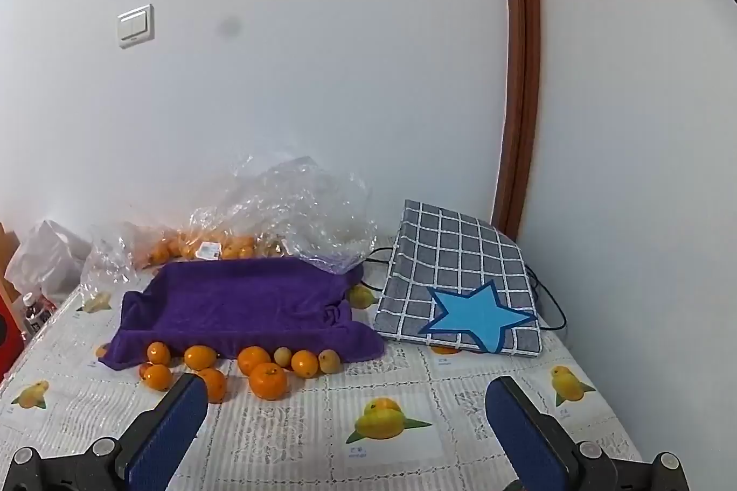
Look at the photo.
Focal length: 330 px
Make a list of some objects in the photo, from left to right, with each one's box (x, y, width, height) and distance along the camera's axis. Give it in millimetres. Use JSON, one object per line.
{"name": "purple towel", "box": [101, 258, 283, 112], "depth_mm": 495}
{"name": "orange fruit", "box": [143, 364, 30, 27], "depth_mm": 338}
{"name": "orange fruit", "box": [147, 342, 24, 24], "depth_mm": 371}
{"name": "clear plastic bag", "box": [180, 157, 197, 116], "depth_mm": 611}
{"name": "orange fruit", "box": [184, 345, 33, 26], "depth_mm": 374}
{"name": "orange fruit", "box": [197, 368, 30, 36], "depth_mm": 337}
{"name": "orange fruit", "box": [237, 346, 35, 30], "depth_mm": 370}
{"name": "orange fruit", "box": [249, 362, 38, 38], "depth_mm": 339}
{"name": "orange fruit", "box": [273, 347, 19, 21], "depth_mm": 389}
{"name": "orange fruit", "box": [291, 350, 28, 28], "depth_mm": 373}
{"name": "orange fruit", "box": [318, 349, 25, 25], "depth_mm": 380}
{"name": "blue star", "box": [420, 280, 116, 73], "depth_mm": 444}

